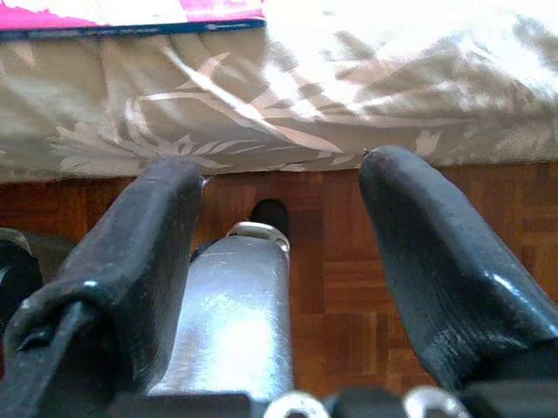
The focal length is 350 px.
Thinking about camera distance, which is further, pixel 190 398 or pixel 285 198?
pixel 285 198

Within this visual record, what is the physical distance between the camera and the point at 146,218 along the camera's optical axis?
63mm

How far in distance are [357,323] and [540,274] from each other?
0.380 meters

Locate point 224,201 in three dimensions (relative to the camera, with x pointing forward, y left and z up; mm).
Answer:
(689, 102, 10)

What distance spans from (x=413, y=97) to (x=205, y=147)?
209mm

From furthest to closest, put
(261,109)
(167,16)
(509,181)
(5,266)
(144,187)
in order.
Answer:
(509,181) > (5,266) > (261,109) > (167,16) > (144,187)

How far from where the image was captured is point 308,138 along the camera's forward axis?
34.6 cm

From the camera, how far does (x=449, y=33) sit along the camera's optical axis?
0.253 meters

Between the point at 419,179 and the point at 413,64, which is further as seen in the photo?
the point at 413,64

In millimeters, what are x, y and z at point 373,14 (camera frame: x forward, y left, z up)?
(249, -71, 139)

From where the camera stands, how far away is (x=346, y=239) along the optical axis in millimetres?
681

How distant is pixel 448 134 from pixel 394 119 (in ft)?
0.276

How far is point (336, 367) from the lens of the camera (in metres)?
0.710

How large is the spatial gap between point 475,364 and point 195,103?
27.0cm

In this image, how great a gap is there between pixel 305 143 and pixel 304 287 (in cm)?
41.2

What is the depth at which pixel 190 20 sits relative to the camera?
24.5 cm

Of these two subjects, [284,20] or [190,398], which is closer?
[190,398]

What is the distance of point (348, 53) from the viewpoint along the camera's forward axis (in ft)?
0.862

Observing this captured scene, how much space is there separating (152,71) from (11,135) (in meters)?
0.156

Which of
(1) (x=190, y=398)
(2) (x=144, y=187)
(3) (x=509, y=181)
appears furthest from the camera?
(3) (x=509, y=181)

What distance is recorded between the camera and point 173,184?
0.075m

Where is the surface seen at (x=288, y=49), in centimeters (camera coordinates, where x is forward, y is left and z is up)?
(25.8, -0.9, 11.8)

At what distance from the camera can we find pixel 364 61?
267 mm
